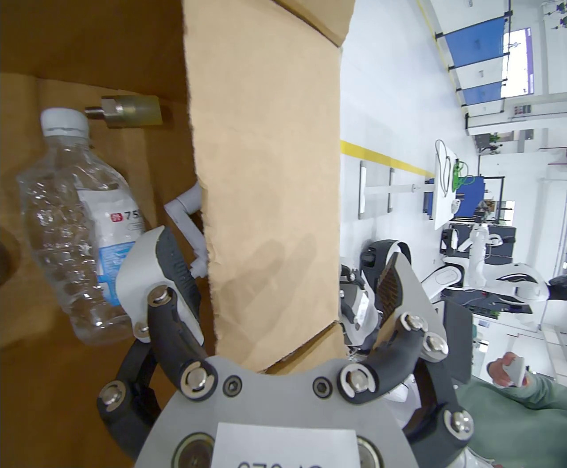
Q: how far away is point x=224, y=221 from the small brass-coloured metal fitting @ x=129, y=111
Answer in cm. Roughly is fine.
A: Somewhere around 16 cm.
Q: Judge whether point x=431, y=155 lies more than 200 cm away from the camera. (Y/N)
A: Y
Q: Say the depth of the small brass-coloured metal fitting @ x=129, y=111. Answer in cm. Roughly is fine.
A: The small brass-coloured metal fitting @ x=129, y=111 sits about 18 cm away.
